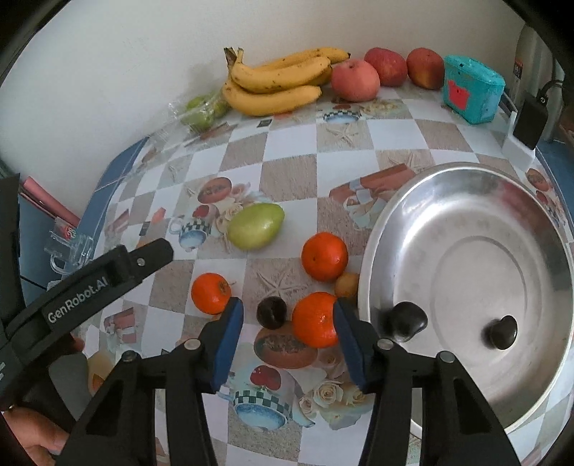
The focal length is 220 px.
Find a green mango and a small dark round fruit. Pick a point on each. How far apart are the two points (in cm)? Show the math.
Green mango: at (255, 225), depth ≈ 18.4 cm
Small dark round fruit: at (272, 309), depth ≈ 16.0 cm
Offset in the image plane ≈ 6.7 cm
Depth offset = 18.4 - 16.0 = 2.4 cm
Total distance = √(offset in the image plane² + depth offset²) = √(6.7² + 2.4²) = 7.1 cm
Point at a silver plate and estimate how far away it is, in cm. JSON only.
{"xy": [463, 243], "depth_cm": 14.9}
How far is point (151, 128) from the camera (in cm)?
46.8
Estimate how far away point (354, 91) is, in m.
0.238
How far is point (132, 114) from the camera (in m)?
0.417
